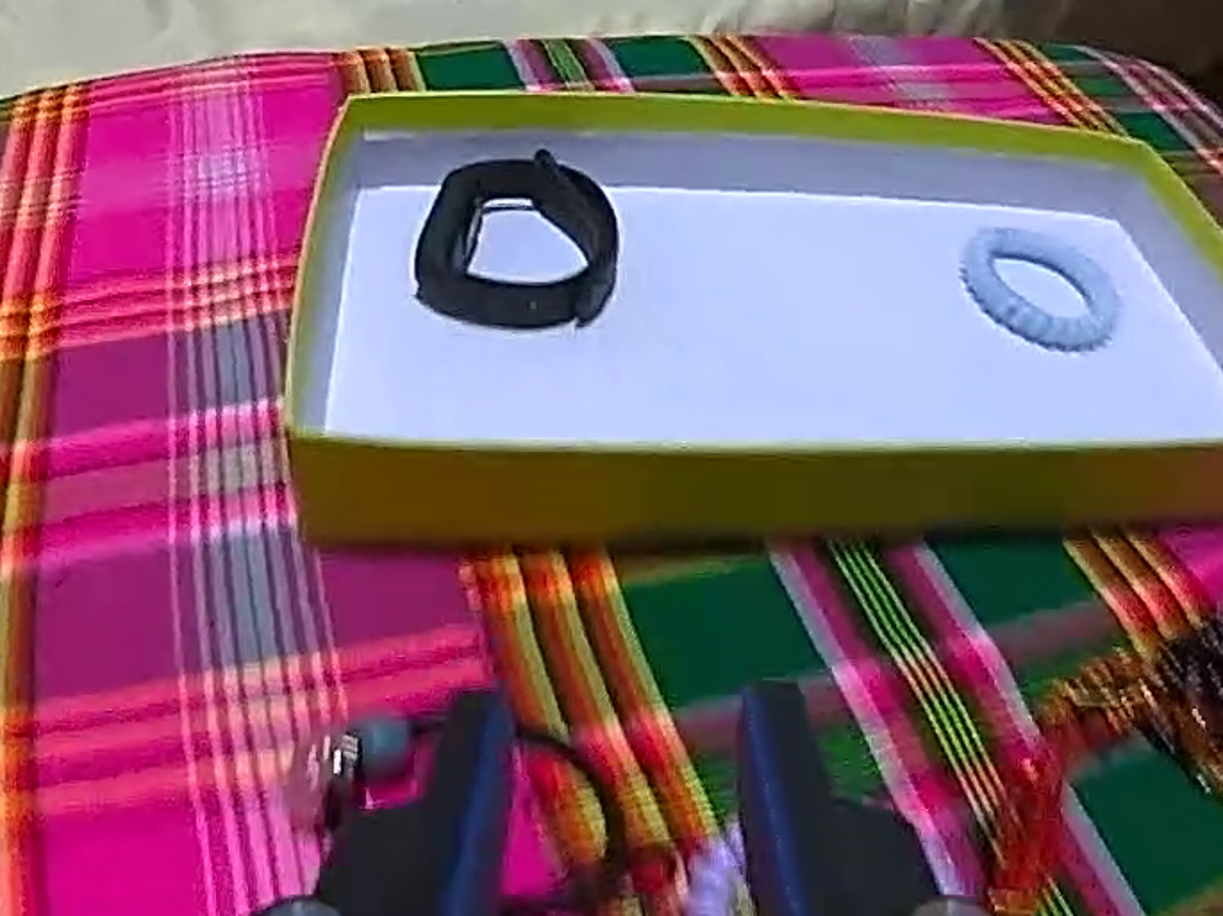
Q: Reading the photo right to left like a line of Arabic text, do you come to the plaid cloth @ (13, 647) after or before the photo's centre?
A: After.
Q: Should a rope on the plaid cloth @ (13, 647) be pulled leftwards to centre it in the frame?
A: No.
